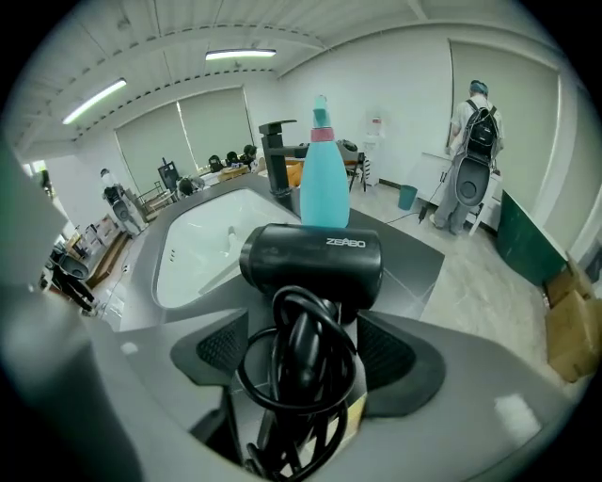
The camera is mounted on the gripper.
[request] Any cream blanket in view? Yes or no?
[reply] No
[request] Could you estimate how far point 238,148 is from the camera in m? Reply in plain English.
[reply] I'd estimate 3.61 m.
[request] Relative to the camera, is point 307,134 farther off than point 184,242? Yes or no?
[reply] Yes
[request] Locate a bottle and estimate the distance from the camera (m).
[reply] 324,184, 0.19 m
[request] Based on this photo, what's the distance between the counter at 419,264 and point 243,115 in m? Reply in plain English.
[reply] About 5.06 m.
